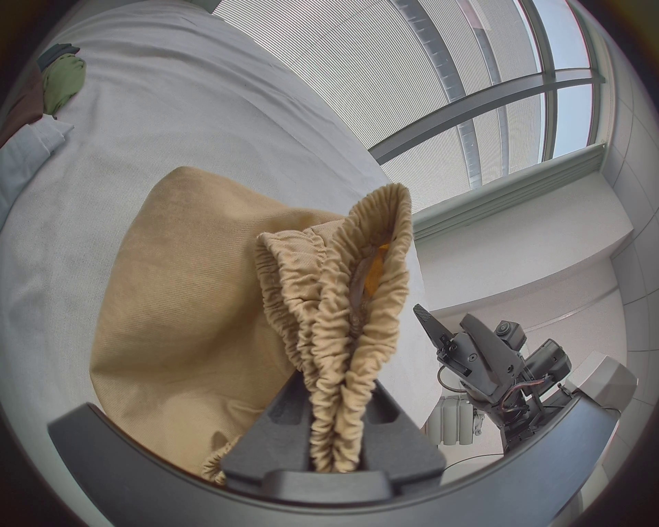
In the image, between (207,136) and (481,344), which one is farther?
(207,136)

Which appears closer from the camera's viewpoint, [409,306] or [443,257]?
[409,306]

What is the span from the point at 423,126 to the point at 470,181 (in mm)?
689

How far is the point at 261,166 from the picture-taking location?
25.5cm

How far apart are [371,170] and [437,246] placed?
1.28 m

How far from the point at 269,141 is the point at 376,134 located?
1.11 m

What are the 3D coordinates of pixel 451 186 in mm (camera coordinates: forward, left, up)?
(1264, -1046, 669)

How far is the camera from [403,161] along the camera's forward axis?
1130mm

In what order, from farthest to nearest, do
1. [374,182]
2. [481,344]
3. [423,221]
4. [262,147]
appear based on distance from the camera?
1. [423,221]
2. [374,182]
3. [262,147]
4. [481,344]

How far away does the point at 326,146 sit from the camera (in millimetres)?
491

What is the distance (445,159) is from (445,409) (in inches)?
93.37

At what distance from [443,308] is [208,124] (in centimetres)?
201.2

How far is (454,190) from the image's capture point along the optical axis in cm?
129.9

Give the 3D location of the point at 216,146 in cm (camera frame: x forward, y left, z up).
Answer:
(19.7, 16.0, 16.7)

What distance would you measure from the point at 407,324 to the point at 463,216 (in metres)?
1.50

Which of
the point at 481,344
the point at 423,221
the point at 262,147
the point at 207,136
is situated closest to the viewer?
the point at 481,344

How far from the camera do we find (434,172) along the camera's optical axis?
3.880 feet

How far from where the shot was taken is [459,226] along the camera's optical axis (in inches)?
60.14

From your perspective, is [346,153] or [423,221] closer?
[346,153]

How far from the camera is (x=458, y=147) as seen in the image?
967 millimetres

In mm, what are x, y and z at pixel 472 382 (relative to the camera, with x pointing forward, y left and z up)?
(124, -141, -116)

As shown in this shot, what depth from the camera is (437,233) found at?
5.362 ft

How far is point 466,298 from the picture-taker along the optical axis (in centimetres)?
141.9
